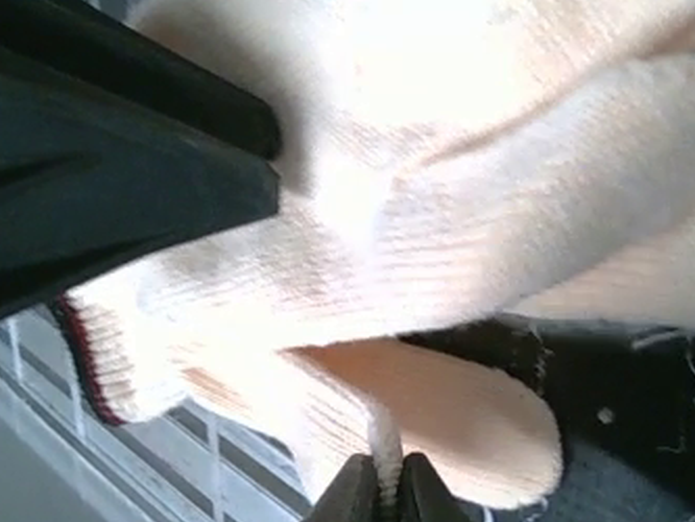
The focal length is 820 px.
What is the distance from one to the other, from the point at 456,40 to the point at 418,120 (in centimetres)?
1.7

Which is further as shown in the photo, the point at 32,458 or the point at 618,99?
the point at 32,458

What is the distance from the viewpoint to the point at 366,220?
0.15 m

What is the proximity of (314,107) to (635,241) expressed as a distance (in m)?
0.07

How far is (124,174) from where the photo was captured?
0.515 ft

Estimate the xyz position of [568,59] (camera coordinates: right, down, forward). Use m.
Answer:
(0.032, -0.029, 0.121)

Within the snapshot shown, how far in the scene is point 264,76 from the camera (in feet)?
0.57

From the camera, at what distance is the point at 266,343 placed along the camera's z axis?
7.09 inches

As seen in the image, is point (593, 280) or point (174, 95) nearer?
point (593, 280)

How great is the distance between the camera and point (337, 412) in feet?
0.54

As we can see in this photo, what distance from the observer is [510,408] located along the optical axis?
15.6 centimetres

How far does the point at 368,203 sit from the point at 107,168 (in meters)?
0.05

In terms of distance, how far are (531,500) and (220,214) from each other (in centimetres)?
8.4

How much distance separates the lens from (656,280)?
0.13 meters

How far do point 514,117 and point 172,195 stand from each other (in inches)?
2.68

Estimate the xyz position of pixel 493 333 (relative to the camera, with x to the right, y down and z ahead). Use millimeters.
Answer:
(29, 15, 163)

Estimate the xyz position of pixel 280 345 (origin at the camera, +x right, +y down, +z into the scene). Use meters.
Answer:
(-0.014, 0.018, 0.177)

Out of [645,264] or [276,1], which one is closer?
[645,264]

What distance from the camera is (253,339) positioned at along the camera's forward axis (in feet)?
0.60

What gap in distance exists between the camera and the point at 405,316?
146 mm

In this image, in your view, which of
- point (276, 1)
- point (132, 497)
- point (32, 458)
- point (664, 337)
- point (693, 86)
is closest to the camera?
point (693, 86)

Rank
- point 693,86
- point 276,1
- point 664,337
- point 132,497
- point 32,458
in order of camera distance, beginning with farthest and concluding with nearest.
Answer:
1. point 32,458
2. point 132,497
3. point 276,1
4. point 664,337
5. point 693,86

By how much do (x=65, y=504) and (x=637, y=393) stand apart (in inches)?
11.37
